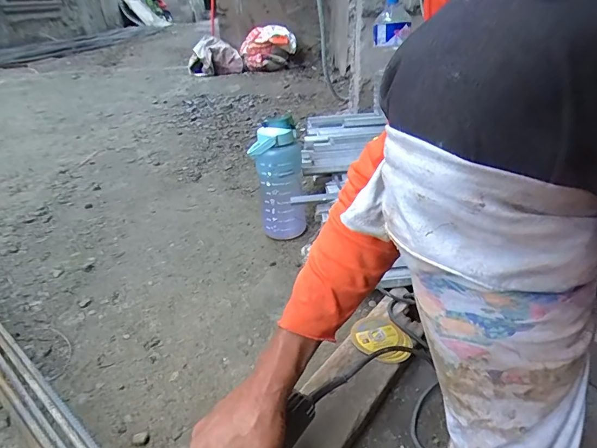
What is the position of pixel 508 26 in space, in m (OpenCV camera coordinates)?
(0.087, -0.082, 0.164)

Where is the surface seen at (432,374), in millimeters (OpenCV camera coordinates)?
(209, 236, 617)

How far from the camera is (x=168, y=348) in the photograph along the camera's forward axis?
70.8 centimetres

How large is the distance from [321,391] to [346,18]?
7.669 feet

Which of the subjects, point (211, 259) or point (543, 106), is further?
point (211, 259)

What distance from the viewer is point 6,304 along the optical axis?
2.839ft

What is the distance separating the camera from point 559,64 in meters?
0.15

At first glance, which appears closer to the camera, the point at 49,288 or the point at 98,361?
the point at 98,361

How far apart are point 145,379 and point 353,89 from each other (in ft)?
3.91

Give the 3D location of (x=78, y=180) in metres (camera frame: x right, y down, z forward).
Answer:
(-0.809, -0.159, 1.449)

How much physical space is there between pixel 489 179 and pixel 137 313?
0.77 meters

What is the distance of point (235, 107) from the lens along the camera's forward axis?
6.983 feet

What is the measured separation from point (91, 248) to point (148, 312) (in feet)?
1.23

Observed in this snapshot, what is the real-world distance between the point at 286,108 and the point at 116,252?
129.0 cm

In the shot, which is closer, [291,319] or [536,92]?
[536,92]

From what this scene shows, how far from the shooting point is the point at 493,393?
297 millimetres

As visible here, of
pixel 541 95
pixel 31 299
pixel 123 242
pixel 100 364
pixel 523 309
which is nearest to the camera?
pixel 541 95

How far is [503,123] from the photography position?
0.17 m

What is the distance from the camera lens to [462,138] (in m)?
0.18

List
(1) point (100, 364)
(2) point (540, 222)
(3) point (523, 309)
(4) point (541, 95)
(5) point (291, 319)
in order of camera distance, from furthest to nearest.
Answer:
(1) point (100, 364)
(5) point (291, 319)
(3) point (523, 309)
(2) point (540, 222)
(4) point (541, 95)

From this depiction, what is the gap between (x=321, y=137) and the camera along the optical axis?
113.6 cm

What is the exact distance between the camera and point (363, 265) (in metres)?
0.41

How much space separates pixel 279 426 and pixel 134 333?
474mm
